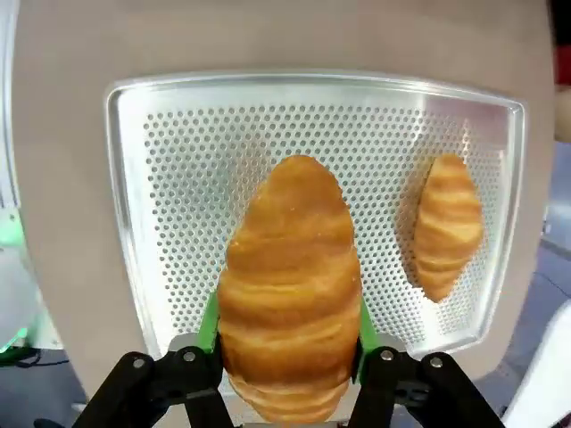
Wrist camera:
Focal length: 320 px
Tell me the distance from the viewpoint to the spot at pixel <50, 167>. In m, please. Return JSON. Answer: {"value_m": 0.227}
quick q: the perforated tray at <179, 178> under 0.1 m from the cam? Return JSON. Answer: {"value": false}
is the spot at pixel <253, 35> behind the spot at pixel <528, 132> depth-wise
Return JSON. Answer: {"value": false}
